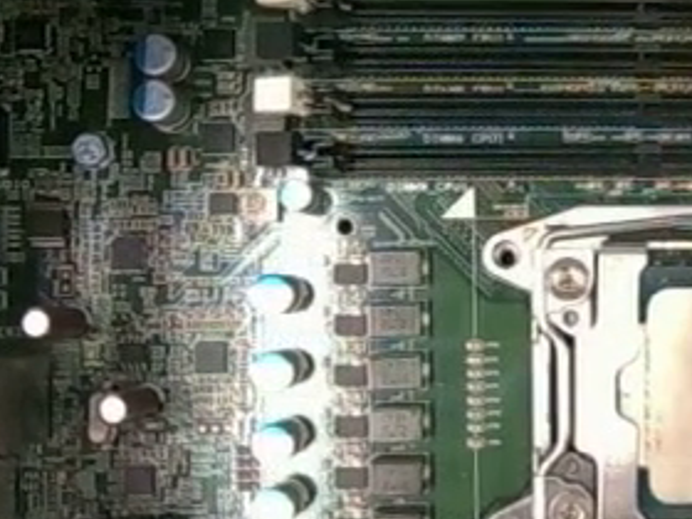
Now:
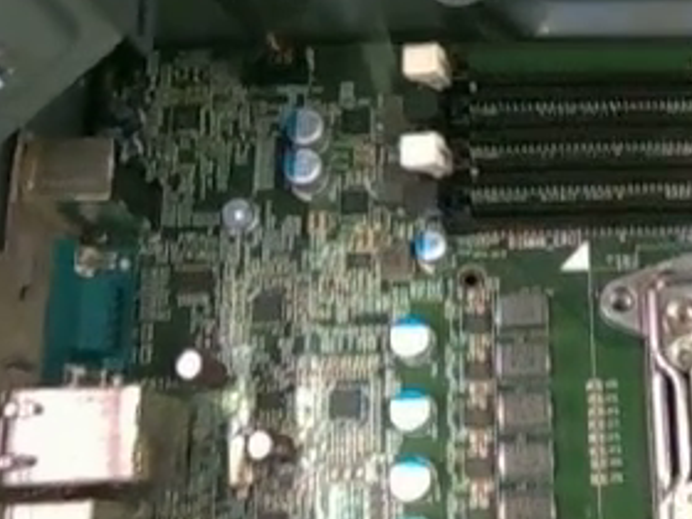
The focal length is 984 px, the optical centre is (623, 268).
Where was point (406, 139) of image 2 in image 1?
[259, 81]
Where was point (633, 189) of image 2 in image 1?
[526, 130]
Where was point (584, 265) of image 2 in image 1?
[468, 213]
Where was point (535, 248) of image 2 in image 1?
[415, 192]
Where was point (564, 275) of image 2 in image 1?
[446, 223]
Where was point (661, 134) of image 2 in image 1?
[559, 69]
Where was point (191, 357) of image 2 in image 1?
[37, 315]
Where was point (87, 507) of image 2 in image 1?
out of view
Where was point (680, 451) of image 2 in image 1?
[559, 420]
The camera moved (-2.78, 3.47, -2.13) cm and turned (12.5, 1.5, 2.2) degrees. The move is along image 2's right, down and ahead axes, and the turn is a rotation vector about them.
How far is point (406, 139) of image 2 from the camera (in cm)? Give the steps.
Match in image 1: (259, 81)
Lens distortion: small
Without the rotation = (259, 81) rotated by (-12.5, -1.5, -2.2) degrees = (233, 312)
Parallax in x = 233 - 406 = -173 px
Pixels from centre = 233 - 623 = -390 px
Depth = (focal length * move right - pixels from centre * move ahead) / parallax = (984 * (-2.78) - (-390) * (-2.13)) / (-173) = (-2735.52 - 830.7) / (-173) = -3566.22 / (-173) = 20.6 cm
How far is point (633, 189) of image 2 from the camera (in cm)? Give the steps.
Match in image 1: (526, 130)
Lens distortion: small
Without the rotation = (526, 130) rotated by (-12.5, -1.5, -2.2) degrees = (499, 350)
Parallax in y = 350 - 189 = 161 px
Pixels from centre = 350 - 268 = 82 px
Depth = (focal length * move down - pixels from centre * move ahead) / parallax = (984 * 3.47 - 82 * (-2.13)) / 161 = (3414.48 - (-174.66)) / 161 = 3589.14 / 161 = 22.3 cm
